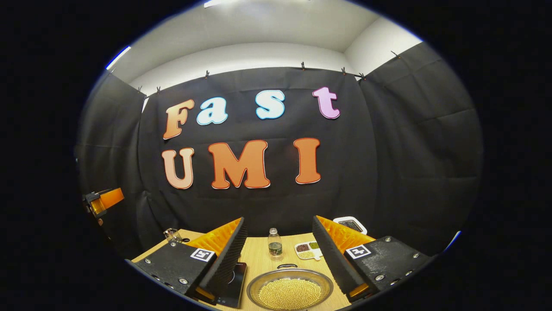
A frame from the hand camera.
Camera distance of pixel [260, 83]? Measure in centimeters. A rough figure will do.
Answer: 77 centimeters
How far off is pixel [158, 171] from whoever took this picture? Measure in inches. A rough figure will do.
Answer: 27 inches
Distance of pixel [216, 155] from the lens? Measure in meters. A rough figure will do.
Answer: 0.73 meters
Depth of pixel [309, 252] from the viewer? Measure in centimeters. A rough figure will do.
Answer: 48 centimeters
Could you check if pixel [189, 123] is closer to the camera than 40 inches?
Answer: Yep
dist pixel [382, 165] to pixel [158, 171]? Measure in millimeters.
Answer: 1535 millimeters
